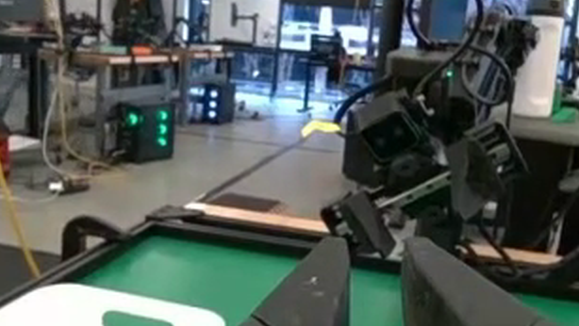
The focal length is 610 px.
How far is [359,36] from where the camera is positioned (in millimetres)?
5261

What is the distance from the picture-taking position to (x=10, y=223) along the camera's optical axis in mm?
3169

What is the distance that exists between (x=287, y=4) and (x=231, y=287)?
4.885 meters

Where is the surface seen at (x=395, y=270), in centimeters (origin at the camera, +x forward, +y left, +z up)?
(71.2, -12.5, -12.6)

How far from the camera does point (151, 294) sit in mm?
614

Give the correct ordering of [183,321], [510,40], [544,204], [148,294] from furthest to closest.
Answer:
[544,204]
[510,40]
[148,294]
[183,321]

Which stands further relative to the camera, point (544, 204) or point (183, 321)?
point (544, 204)

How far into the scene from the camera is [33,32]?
405.9 cm

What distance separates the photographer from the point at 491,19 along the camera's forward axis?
76.5 centimetres

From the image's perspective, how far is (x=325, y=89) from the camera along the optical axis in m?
5.369

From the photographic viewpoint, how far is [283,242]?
2.498 ft

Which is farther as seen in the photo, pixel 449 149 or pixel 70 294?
pixel 449 149

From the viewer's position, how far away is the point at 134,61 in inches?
182.60

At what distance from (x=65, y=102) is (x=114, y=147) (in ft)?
1.497

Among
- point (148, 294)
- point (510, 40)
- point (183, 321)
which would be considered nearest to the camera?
point (183, 321)

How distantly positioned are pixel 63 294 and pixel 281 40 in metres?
5.076

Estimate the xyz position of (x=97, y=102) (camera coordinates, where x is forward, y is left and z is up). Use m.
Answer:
(4.413, 1.363, 0.429)

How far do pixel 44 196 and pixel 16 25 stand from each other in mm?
1255

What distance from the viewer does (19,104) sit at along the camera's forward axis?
440.2 cm

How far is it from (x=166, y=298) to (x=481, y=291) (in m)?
0.558

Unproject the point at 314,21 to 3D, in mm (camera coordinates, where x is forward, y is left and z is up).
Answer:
(5298, -218, 1222)

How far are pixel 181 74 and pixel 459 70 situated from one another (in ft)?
15.687

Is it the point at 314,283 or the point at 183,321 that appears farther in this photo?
the point at 183,321
